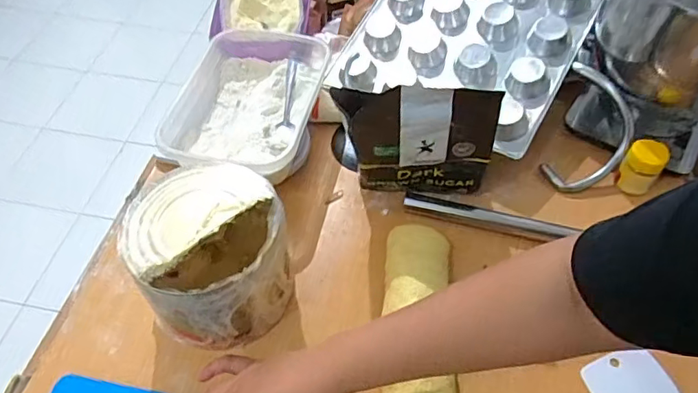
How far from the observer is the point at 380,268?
2.074 ft

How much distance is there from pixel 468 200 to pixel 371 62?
0.24 metres

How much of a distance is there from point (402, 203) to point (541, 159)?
201mm

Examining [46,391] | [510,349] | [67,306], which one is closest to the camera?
[510,349]

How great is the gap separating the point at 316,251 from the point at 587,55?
1.704ft

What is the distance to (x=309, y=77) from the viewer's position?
72.9cm

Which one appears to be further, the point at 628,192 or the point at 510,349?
the point at 628,192

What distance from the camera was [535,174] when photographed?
0.70 meters

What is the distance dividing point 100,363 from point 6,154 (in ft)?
4.35

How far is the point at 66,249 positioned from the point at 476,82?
1.25 m

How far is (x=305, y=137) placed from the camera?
0.73 metres

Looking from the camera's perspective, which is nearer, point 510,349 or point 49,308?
point 510,349

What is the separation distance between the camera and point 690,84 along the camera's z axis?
2.095ft

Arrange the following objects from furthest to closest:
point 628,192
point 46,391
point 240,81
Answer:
point 240,81
point 628,192
point 46,391

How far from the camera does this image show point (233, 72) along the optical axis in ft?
2.49

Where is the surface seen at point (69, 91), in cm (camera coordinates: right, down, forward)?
(-98.4, -37.2, 188.9)

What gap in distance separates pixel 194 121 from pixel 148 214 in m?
0.24

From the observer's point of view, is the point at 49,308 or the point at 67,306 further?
the point at 49,308

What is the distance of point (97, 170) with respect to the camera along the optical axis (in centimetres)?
167.6

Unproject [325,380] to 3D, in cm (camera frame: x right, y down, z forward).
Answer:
(-1.9, 14.8, 42.9)

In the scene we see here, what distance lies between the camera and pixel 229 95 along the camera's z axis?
2.453 feet

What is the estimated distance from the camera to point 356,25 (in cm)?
80.6

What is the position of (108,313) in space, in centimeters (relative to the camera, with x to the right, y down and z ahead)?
(-26.8, 13.1, 59.9)
